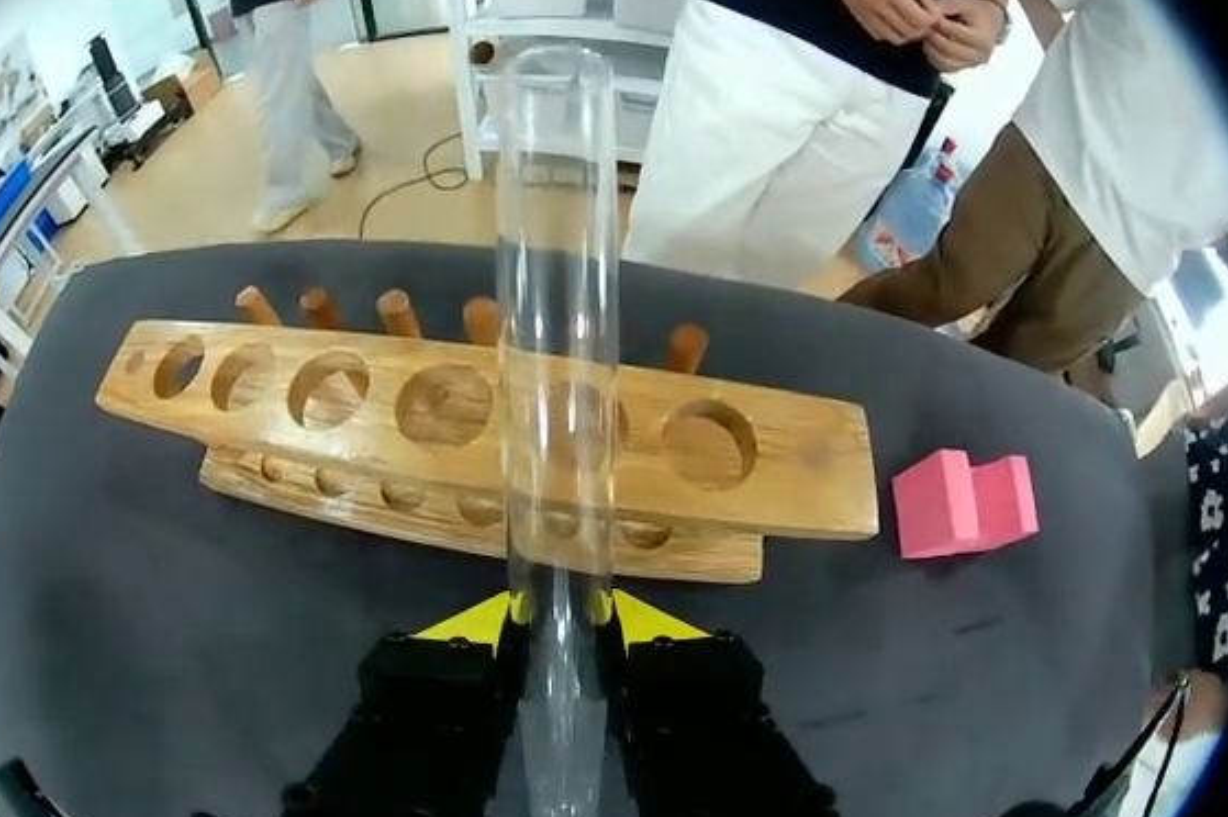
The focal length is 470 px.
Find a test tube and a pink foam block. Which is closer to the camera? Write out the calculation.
Test tube: at (556, 189), depth ≈ 7.7 cm
Pink foam block: at (958, 508), depth ≈ 14.5 cm
Compare the depths: 7.7 < 14.5
Answer: test tube
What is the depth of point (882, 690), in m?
0.147
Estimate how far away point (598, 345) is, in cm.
8.2
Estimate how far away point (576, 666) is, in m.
0.089
